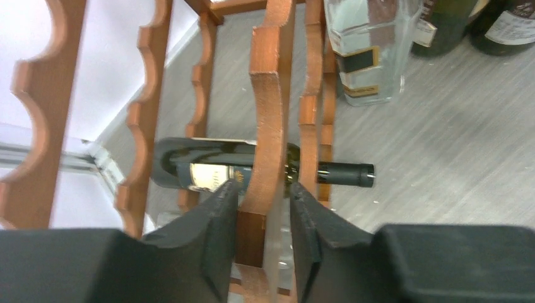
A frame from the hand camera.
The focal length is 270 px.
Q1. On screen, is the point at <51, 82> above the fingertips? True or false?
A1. True.

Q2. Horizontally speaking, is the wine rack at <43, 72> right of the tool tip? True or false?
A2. False.

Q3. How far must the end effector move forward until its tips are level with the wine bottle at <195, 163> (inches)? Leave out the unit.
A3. 5.3

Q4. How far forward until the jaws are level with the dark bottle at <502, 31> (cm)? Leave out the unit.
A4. 19.7

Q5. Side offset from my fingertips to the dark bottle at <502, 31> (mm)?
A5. right by 249

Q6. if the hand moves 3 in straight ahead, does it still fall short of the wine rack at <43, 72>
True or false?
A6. True.

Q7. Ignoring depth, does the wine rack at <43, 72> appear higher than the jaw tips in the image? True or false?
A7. True.

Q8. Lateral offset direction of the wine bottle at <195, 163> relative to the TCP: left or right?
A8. left

